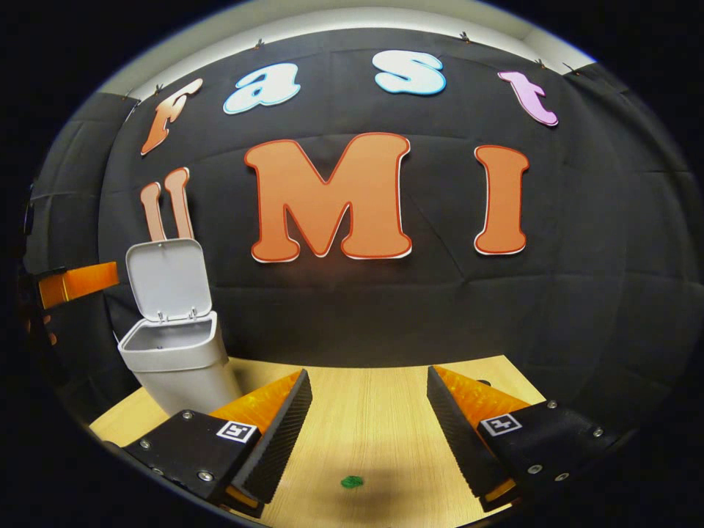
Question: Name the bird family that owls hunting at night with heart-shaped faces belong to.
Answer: They are barn owls, which belong to the family Tytonidae.

Question: How far off is the bin at (180, 363) from whoever took this picture?
Answer: 11.4 inches.

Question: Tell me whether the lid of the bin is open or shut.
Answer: The lid of the bin is open.

Question: How far from the camera would you say pixel (240, 210) is?
Answer: 20.1 inches.

Question: For the log: distance between pixel (270, 219) and pixel (362, 206)?
Answer: 8.2 inches.

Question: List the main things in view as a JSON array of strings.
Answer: ["small bin", "wooden table", "black cloth backdrop", "cut-out letters", "gripper fingers", "small green object"]

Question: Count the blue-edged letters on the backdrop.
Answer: Two letters

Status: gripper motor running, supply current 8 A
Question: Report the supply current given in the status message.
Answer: The supply current is 8 A.

Question: How far is the bin at (180, 363) located from pixel (534, 171)?
Answer: 35.2 inches.

